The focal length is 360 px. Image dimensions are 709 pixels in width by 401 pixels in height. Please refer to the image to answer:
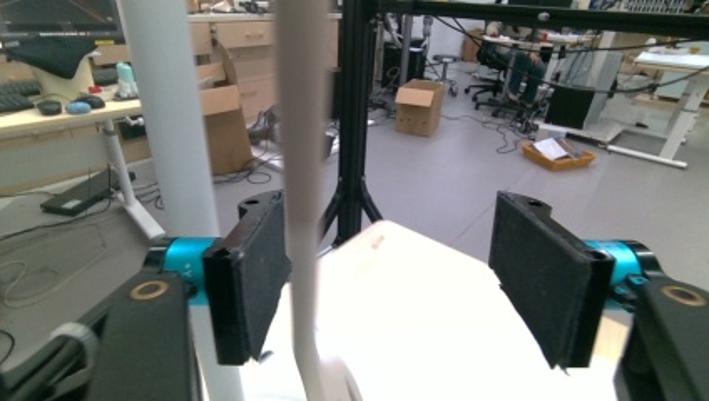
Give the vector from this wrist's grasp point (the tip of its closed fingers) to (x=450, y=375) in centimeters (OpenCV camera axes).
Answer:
(10.0, 19.2, 29.9)

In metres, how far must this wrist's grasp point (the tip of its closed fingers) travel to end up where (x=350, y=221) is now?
1.411

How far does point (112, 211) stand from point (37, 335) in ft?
2.539

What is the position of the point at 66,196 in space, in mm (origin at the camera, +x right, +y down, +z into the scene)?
(-1488, -22, 1854)

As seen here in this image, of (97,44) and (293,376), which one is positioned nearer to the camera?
(293,376)

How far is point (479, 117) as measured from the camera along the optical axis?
11.272ft

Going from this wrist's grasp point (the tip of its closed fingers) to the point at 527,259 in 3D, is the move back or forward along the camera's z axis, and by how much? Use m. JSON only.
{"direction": "back", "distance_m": 0.028}

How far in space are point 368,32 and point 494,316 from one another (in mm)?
1007

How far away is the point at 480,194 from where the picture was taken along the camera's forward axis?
2093mm

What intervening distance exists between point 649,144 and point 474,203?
2.060 meters

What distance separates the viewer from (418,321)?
47.9cm

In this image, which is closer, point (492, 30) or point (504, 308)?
point (504, 308)

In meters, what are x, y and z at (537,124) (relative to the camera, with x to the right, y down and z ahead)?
(1.561, -0.651, 3.088)

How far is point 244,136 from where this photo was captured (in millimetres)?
2128

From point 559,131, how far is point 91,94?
3.021m

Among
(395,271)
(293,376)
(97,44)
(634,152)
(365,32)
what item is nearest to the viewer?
(293,376)

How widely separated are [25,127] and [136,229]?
0.718 m

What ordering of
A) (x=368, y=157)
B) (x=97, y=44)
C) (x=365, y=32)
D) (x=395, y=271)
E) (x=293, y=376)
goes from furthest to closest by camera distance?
1. (x=368, y=157)
2. (x=97, y=44)
3. (x=365, y=32)
4. (x=395, y=271)
5. (x=293, y=376)

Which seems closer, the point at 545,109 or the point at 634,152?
the point at 634,152

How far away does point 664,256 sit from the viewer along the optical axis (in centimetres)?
164.0

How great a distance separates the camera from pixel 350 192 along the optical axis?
146.2 centimetres

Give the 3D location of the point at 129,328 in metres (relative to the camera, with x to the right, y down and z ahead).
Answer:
(-0.033, 0.019, 0.053)

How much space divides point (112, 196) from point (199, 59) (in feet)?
3.522

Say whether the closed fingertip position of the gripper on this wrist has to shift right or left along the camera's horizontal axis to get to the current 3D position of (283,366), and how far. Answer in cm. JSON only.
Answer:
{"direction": "left", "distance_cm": 9.1}

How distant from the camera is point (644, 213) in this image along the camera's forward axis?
1.990 metres

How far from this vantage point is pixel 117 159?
1651 millimetres

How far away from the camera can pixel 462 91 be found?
417.6cm
